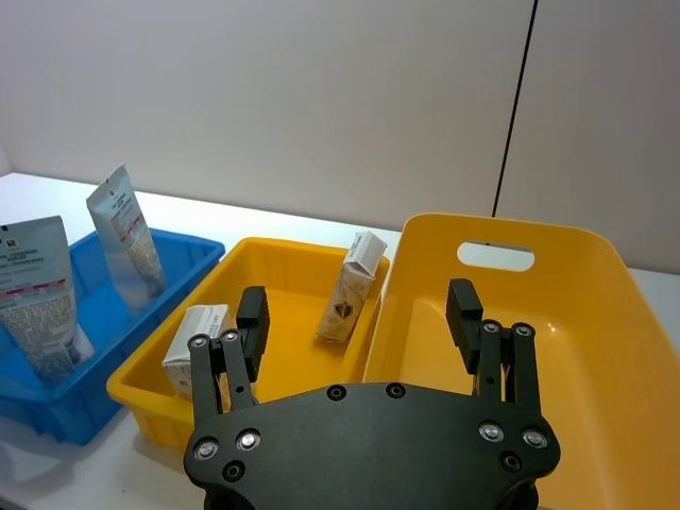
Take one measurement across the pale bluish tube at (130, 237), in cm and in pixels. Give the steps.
Real size ≈ 5.1 cm
Opposite edges: (102, 248), (150, 231)
Apparent size = √((150 - 102)² + (248 - 231)²) = 51 px
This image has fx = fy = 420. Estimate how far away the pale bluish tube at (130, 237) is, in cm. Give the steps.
Depth = focal length × real size / apparent size = 420 × 5.1 / 51 = 42.0 cm
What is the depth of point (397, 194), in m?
0.601
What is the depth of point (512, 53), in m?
0.450
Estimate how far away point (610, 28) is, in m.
0.409
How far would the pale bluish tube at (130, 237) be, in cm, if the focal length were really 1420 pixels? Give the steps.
Depth = focal length × real size / apparent size = 1420 × 5.1 / 51 = 142.0 cm
